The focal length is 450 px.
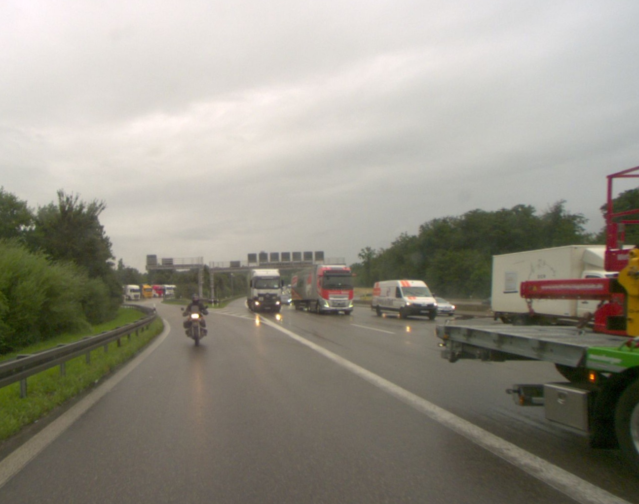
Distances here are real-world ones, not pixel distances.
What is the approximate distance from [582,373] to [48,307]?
20036mm

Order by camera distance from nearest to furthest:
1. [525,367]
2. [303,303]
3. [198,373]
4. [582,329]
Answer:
[525,367]
[582,329]
[198,373]
[303,303]

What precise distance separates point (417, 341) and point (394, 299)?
16.3 meters

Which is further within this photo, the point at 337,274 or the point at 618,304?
the point at 337,274

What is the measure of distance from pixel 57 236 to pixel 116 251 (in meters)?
8.17

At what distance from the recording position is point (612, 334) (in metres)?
5.07

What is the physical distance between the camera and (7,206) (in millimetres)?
28122

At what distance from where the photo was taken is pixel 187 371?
9721 millimetres

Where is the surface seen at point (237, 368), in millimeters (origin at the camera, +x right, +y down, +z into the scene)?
(-1931, 2663, 9996)

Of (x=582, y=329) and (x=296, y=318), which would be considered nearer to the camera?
(x=582, y=329)

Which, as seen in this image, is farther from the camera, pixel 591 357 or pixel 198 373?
pixel 198 373

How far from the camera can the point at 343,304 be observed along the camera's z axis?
3548cm

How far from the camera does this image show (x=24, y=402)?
19.9 ft

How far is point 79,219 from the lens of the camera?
1328 inches

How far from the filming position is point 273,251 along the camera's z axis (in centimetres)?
7886

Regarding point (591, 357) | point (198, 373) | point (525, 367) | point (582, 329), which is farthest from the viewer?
point (198, 373)

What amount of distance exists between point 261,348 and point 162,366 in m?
3.80

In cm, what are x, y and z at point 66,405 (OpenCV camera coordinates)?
(-396, 238, 615)

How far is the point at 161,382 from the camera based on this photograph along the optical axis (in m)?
8.36

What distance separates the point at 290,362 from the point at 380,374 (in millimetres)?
2418

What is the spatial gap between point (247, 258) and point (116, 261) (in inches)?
1447

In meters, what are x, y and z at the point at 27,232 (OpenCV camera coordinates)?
(-21.15, -1.71, 28.98)

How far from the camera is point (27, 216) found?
28.5 metres
